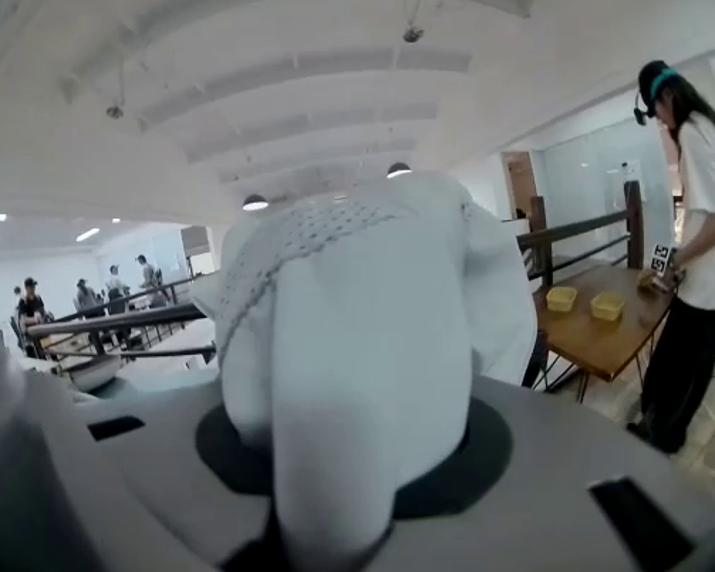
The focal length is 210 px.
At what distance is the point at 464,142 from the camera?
3.56 meters

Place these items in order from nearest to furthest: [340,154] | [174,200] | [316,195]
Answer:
[174,200] < [340,154] < [316,195]

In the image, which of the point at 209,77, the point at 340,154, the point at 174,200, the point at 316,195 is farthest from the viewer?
the point at 316,195

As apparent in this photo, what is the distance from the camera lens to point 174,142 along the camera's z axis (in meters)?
2.84

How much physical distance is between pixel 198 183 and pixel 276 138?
7.478ft

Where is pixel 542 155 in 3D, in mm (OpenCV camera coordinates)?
(3860, -2561, 3125)

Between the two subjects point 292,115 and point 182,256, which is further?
point 182,256

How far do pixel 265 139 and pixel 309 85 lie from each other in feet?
5.58

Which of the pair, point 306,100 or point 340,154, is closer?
point 306,100

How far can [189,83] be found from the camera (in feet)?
5.64

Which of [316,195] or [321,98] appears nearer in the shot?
[321,98]

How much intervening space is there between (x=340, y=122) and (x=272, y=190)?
3.42 metres

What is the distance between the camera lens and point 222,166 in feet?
13.87

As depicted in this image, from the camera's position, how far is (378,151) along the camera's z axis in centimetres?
513.3

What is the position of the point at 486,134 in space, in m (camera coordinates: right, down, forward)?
(2.316, -2.607, 2.892)

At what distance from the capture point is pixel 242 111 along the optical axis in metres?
2.73

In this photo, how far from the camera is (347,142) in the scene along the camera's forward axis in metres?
4.48

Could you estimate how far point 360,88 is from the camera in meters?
2.78

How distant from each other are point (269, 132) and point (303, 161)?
1475 mm

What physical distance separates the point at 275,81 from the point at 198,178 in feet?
10.67

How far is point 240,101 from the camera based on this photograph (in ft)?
8.10

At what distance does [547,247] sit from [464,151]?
394.1 centimetres

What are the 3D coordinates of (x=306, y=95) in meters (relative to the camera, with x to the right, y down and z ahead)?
(-0.867, -3.173, 2.739)
